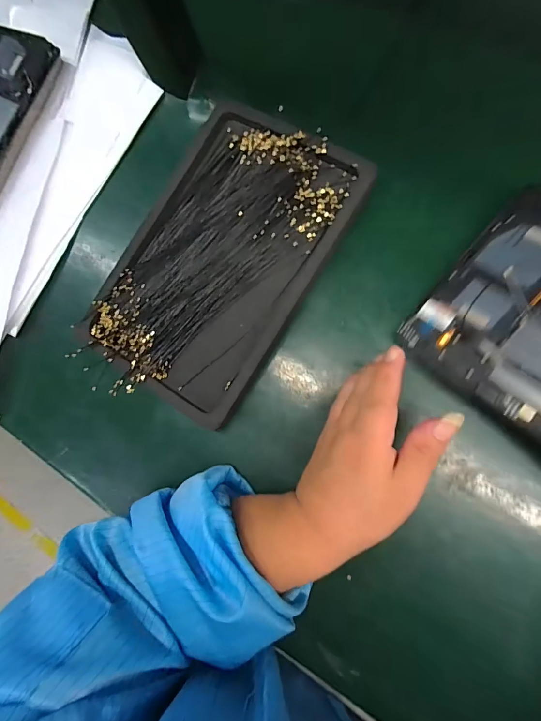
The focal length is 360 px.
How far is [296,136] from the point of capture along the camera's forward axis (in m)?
0.290

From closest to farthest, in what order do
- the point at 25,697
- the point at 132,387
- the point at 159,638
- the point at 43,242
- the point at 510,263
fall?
the point at 25,697 < the point at 159,638 < the point at 510,263 < the point at 132,387 < the point at 43,242

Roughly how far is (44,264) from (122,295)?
0.343ft

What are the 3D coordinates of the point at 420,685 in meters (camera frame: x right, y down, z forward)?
(0.106, 0.230, 0.252)

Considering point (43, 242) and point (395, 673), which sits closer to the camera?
point (395, 673)

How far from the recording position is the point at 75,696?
0.165 meters

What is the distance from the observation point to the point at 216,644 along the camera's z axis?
0.214 metres

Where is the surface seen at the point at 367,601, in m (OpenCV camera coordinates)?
(0.072, 0.179, 0.265)

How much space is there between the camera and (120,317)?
0.302 meters

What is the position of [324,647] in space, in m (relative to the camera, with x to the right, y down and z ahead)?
(0.040, 0.213, 0.264)

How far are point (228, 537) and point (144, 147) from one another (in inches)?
13.75

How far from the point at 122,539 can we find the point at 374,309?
0.810 ft

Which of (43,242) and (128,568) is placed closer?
(128,568)

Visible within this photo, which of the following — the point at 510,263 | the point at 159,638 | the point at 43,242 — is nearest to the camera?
the point at 159,638

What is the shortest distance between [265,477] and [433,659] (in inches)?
6.77

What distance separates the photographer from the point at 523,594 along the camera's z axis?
0.815ft

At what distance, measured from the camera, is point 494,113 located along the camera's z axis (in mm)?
314

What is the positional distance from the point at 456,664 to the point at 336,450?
18.2 cm

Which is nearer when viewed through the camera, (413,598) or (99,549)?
(99,549)

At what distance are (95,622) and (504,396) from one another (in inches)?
10.71

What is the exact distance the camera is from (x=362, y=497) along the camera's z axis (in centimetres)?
20.8

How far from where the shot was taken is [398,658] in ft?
0.844

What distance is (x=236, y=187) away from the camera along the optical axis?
300 millimetres
